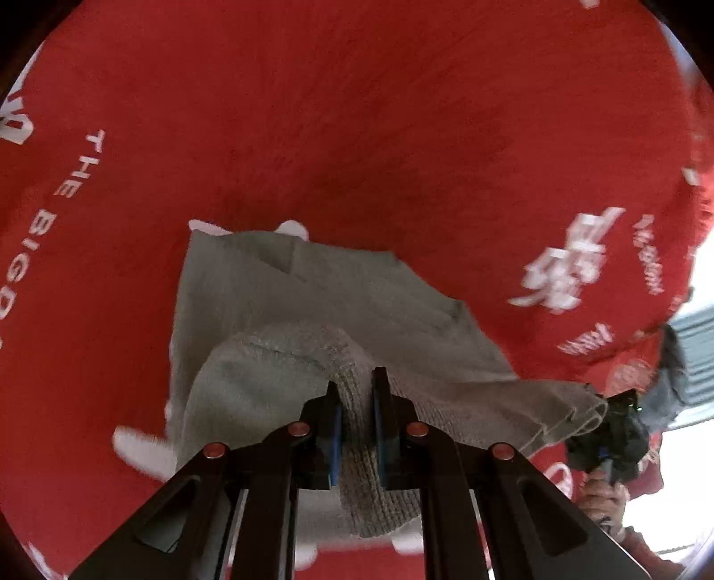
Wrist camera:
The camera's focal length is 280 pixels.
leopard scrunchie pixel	not in the image
